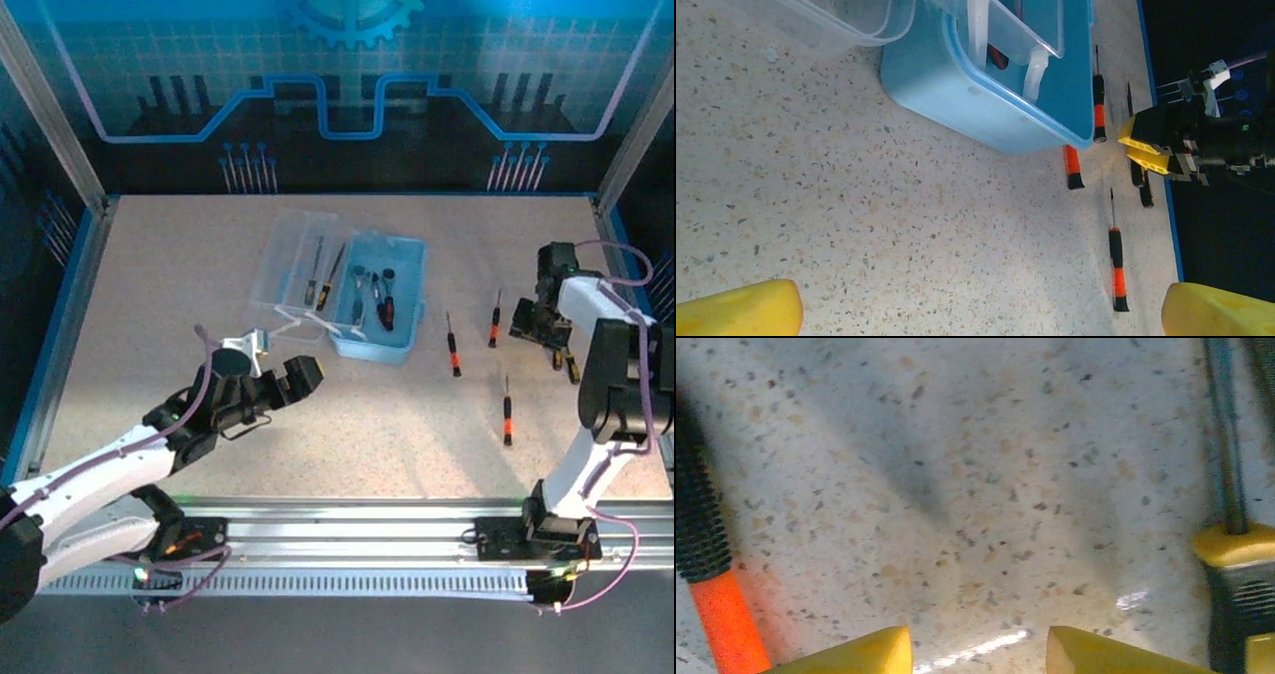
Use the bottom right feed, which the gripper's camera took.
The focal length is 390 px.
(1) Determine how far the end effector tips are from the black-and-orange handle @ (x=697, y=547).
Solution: My estimate: 7.1 cm.
